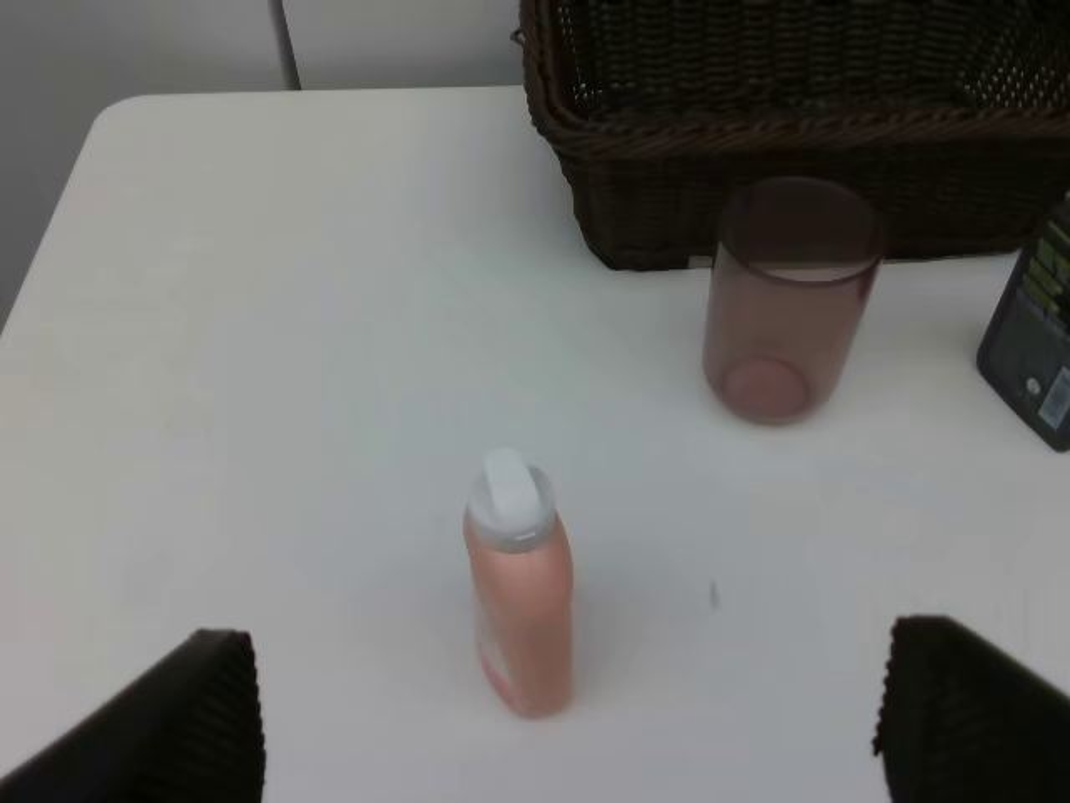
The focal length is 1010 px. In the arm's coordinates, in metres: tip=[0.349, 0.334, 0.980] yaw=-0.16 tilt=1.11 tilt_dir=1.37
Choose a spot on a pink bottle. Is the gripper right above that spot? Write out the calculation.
Pink bottle: pixel (522, 593)
Spot straight below the gripper: below the picture
Offset right in the picture ≈ 0.001 m
Offset up in the picture ≈ 0.105 m
Picture right, in the arm's axes = (cos(yaw), sin(yaw)) = (cos(-0.16), sin(-0.16)) = (0.987, -0.159)
Picture up, in the arm's axes = (-sin(yaw), cos(yaw)) = (0.159, 0.987)
Move = offset right × picture right + offset up × picture up = 0.001 × (0.987, -0.159) + 0.105 × (0.159, 0.987) = (0.018, 0.103) m
New position = tip + move = (0.349, 0.334) + (0.018, 0.103) = (0.367, 0.437) m
Distance to move = √(0.018² + 0.103²) = 0.105 m
Lined up (within 0.02 m)? 0.105 ≥ 0.02, so no
